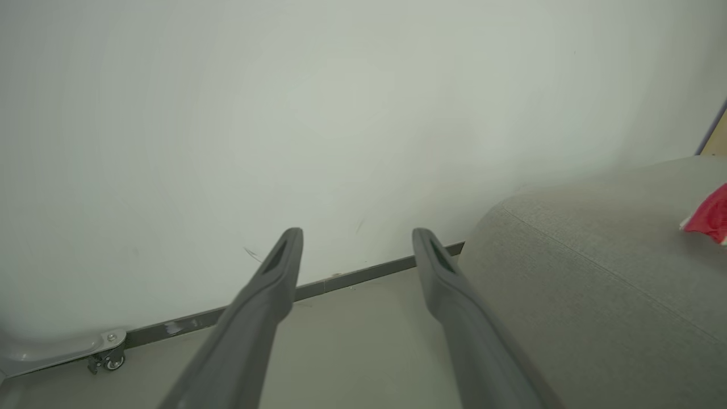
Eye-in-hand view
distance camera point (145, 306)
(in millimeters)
Close to 580mm.

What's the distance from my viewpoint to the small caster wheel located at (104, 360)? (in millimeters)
About 528mm.

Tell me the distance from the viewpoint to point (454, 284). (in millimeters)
I'd say 82mm.

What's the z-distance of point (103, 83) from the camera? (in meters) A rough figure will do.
Somewhere near 0.40m.

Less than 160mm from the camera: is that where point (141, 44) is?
no

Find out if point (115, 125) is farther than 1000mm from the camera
no

